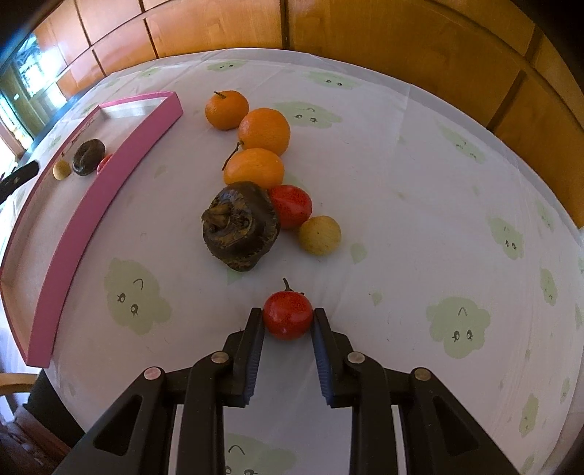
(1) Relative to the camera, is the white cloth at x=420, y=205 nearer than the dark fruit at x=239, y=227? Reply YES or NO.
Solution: NO
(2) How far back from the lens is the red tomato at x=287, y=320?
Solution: 10.7 centimeters.
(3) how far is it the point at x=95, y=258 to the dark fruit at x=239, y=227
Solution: My estimate is 13.9 centimeters.
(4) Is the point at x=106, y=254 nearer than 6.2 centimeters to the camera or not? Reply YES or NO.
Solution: NO
